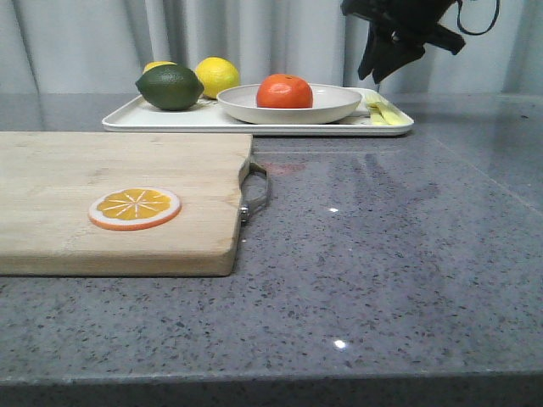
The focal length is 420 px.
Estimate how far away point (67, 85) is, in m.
0.755
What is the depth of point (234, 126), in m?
0.480
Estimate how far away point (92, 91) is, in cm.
75.3
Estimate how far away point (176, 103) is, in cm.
58.2
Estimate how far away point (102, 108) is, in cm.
76.1
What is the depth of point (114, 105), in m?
0.759
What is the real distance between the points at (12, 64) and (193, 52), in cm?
30.8
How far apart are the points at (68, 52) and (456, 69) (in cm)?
71.2
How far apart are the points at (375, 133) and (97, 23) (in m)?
0.515
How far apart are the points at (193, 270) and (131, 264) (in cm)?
3.4
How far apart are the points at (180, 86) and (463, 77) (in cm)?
53.5
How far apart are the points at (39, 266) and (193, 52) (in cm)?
60.0
